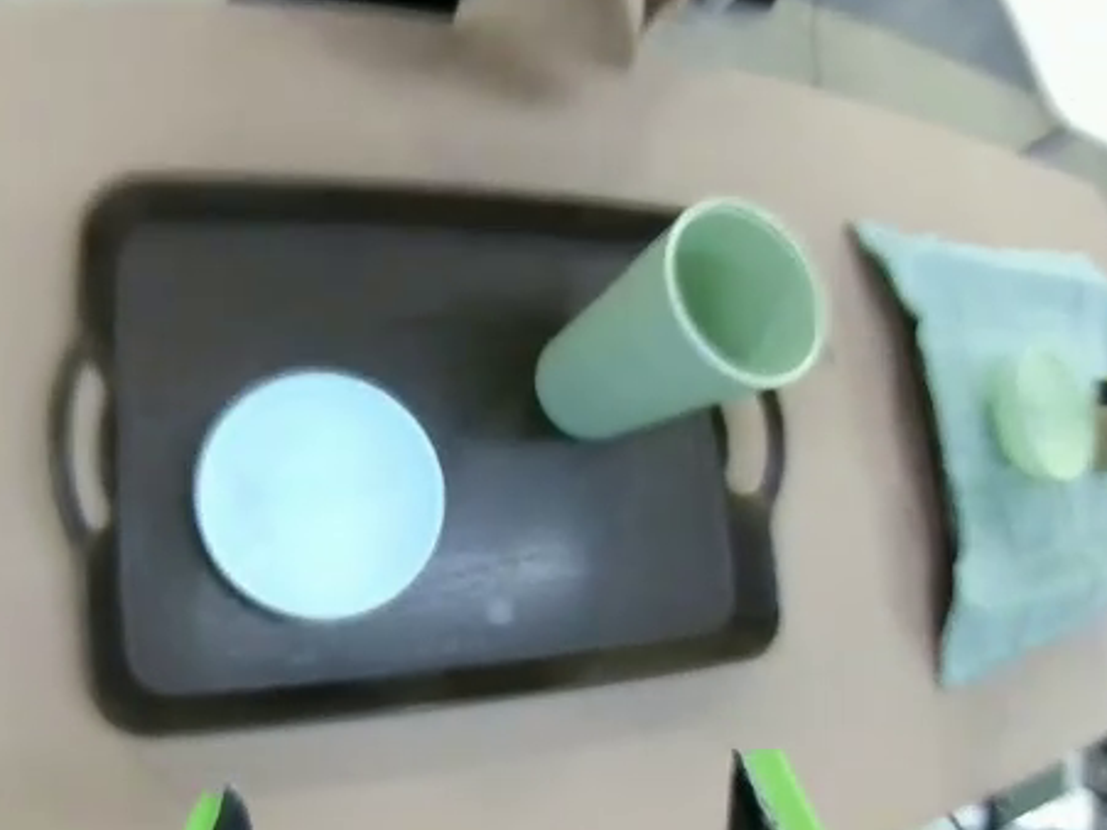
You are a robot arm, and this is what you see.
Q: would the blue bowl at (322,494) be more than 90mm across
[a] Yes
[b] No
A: a
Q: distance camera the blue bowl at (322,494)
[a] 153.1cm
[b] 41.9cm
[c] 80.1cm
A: b
